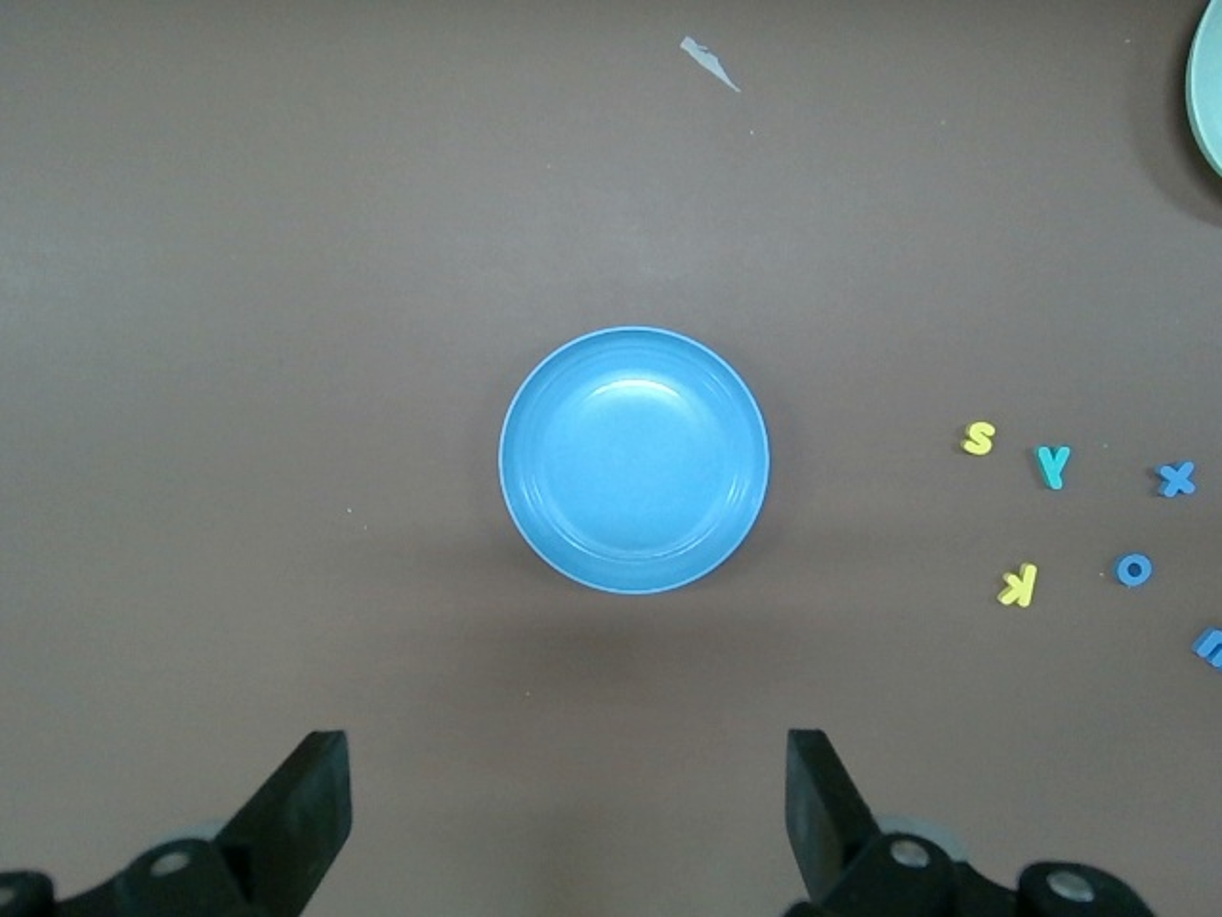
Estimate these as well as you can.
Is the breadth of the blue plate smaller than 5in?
no
